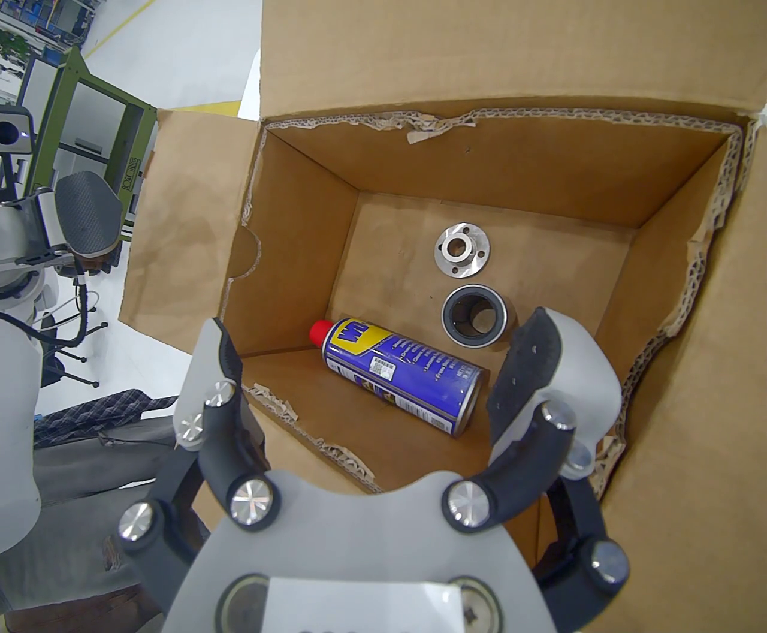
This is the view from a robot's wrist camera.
Prompt: Say how far the open box @ (299, 251) is from the dark bearing sleeve @ (475, 315).
Response: 19.7 centimetres

Prompt: From this photo, how wide is the blue spray can?
Response: 6.2 centimetres

Prompt: How far does the camera sit from the silver flange?
Response: 29.7 centimetres

Prompt: How far would I have to move to get from the silver flange @ (462, 248) to the blue spray can @ (398, 373) in a straight line?
Response: 14.6 centimetres

